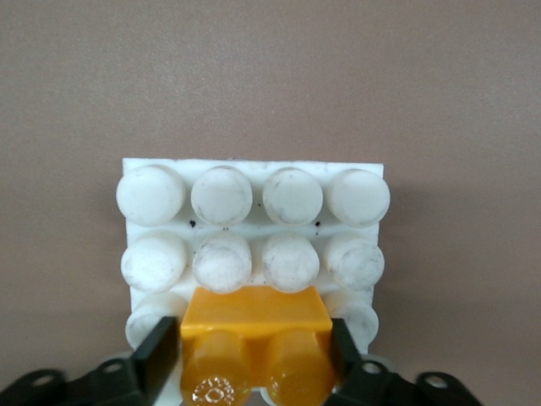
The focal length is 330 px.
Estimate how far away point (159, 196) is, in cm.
13.9
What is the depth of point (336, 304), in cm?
16.0
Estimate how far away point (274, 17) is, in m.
0.150
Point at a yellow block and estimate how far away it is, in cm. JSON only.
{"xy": [254, 334], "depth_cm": 13.4}
